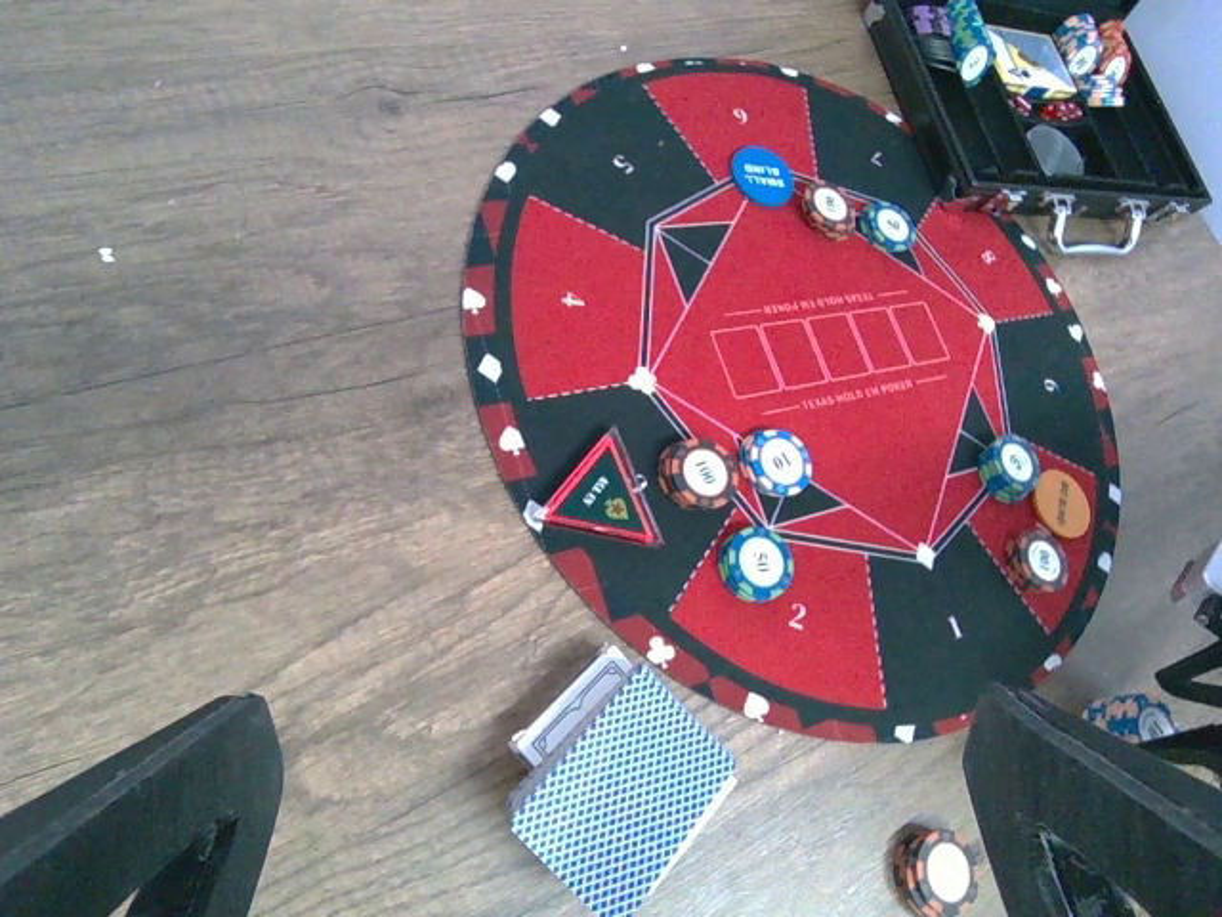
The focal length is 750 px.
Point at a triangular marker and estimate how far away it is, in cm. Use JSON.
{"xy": [600, 501], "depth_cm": 39.4}
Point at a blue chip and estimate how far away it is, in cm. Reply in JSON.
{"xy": [760, 172], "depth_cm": 52.0}
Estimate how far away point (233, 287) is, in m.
0.372
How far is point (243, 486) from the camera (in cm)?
34.3
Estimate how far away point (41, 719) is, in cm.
28.9
